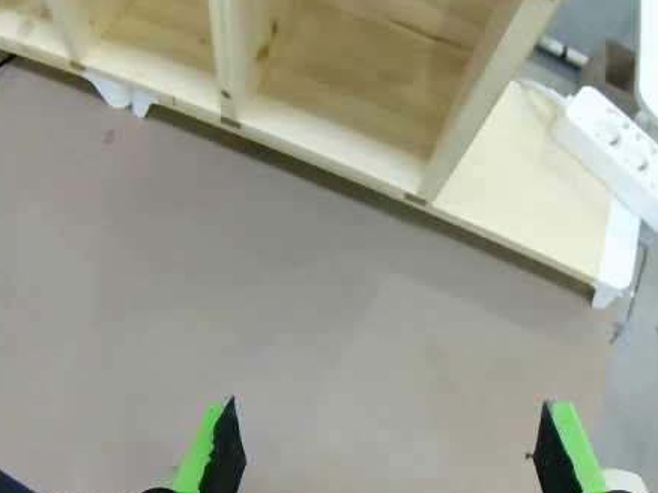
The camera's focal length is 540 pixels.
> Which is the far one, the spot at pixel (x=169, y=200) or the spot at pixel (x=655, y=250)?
spot at pixel (x=655, y=250)
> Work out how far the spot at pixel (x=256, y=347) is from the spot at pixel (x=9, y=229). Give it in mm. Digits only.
295
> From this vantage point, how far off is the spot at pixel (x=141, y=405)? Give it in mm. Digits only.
465
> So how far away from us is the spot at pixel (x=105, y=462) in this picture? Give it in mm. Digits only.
441
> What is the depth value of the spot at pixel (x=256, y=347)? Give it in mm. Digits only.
496
